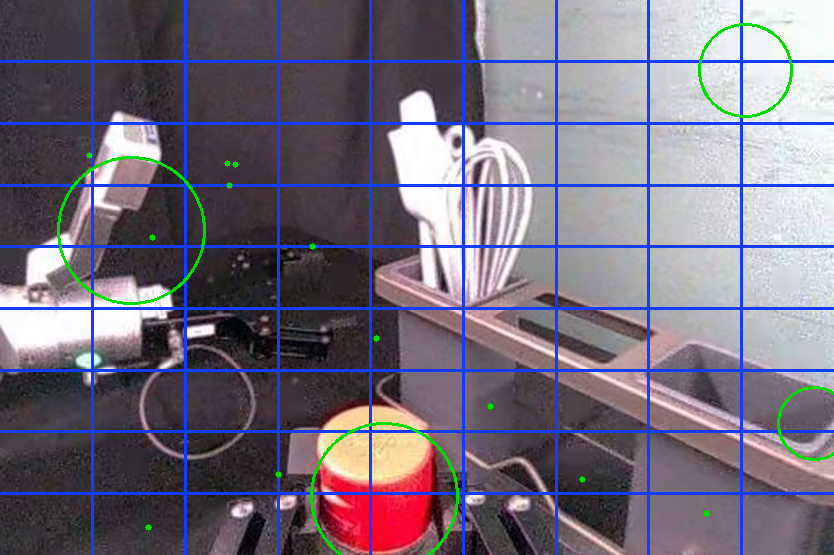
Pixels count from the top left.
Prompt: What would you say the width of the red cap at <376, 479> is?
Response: about 25 millimeters

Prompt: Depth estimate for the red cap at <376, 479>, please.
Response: about 130 millimeters

